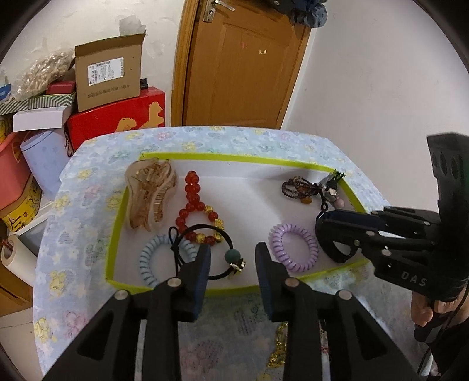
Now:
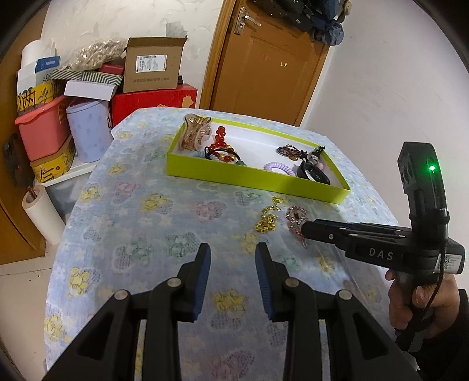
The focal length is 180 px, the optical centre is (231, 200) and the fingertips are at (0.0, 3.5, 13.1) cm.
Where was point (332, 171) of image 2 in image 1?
[355, 208]
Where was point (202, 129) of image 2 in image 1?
[161, 185]
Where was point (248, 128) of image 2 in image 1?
[234, 160]
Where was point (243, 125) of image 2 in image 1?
[225, 157]
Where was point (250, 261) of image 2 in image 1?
out of view
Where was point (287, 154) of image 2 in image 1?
[298, 196]
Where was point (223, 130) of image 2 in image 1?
[196, 177]
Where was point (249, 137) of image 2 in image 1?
[237, 173]
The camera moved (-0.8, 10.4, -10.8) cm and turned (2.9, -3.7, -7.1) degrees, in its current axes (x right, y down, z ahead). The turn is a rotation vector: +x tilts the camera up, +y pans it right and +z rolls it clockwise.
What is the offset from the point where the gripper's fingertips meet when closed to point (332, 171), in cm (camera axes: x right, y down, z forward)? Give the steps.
Same point in image 1: (355, 208)
Lens distortion: too large to triangulate
Depth ≈ 29.6 cm
Right of the camera ≈ 18.9 cm
Down from the camera ≈ -5.5 cm
Offset = (right, down, depth) - fingertips = (18.9, -5.5, 29.6) - (0.0, 3.5, 13.1) = (18.9, -9.0, 16.5) cm
Between the fingers? no
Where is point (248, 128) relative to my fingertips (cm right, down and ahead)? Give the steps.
Same point in image 1: (234, 160)
Lens distortion: too large to triangulate
Depth ≈ 32.9 cm
Right of the camera ≈ 3.3 cm
Down from the camera ≈ -14.1 cm
Offset = (right, down, depth) - fingertips = (3.3, -14.1, 32.9) - (0.0, 3.5, 13.1) = (3.3, -17.6, 19.8) cm
Between the fingers? no
